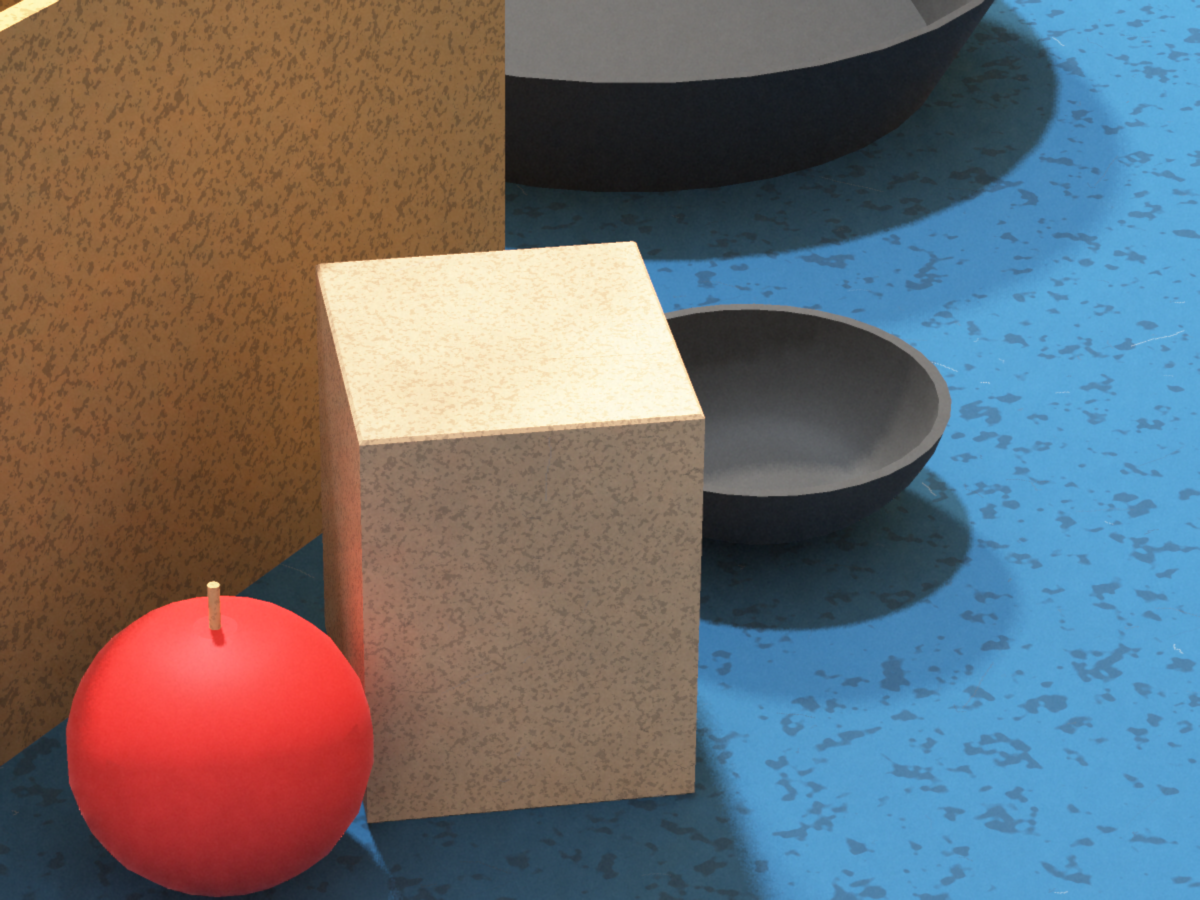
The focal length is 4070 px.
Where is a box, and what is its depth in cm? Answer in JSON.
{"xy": [511, 527], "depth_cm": 84.2}
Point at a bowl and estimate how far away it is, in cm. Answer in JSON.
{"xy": [804, 418], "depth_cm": 101.3}
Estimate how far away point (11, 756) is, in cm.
89.4
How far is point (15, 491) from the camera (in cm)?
86.7
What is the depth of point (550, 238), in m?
1.110
